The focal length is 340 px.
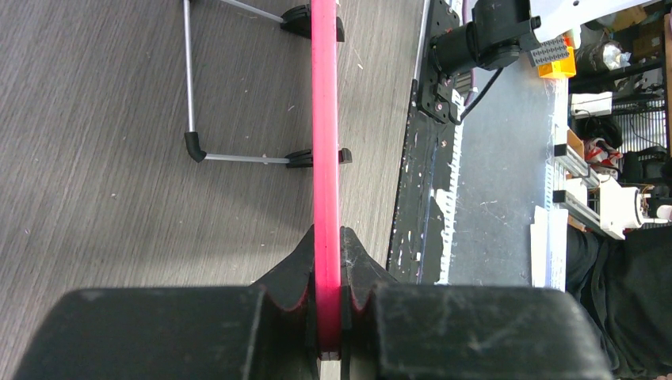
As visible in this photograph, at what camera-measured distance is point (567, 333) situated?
0.106 feet

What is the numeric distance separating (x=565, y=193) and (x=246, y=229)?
2.465 feet

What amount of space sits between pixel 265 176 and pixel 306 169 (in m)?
0.049

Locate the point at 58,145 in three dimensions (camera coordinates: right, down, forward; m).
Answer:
(-0.195, -0.033, 0.238)

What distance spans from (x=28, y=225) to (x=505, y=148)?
688 mm

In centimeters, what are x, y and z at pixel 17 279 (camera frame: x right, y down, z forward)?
(-20.7, 5.7, 22.0)

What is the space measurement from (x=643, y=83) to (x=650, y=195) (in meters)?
2.949

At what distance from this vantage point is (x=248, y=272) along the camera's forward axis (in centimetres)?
31.8

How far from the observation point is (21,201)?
22.4 centimetres

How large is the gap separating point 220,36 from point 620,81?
3917 millimetres

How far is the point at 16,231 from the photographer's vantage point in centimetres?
22.1

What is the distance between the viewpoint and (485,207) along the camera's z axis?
58.8 cm

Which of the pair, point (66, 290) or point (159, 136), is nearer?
point (66, 290)

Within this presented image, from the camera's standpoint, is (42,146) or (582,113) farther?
(582,113)

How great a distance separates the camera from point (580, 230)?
3.143 ft

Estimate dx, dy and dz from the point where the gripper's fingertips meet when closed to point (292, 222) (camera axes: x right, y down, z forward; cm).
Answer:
(-4.1, 1.4, 20.2)

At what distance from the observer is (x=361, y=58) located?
431 millimetres

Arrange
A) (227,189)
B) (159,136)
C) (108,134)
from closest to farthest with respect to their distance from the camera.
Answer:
(108,134)
(159,136)
(227,189)

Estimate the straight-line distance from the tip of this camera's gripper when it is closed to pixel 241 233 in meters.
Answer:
0.189

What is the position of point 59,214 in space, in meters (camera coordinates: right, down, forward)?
(-0.192, 0.015, 0.235)

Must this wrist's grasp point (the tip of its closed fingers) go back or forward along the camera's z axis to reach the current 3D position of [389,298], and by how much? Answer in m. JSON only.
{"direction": "back", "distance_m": 0.115}

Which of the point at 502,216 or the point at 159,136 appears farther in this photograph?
the point at 502,216

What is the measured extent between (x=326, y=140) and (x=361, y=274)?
0.119 ft

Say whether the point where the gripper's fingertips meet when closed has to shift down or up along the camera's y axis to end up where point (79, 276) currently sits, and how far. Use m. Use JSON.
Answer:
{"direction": "down", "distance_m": 0.042}

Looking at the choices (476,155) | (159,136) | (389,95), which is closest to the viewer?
(159,136)

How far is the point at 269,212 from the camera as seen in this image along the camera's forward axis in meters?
0.336

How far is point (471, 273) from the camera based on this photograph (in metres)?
0.547
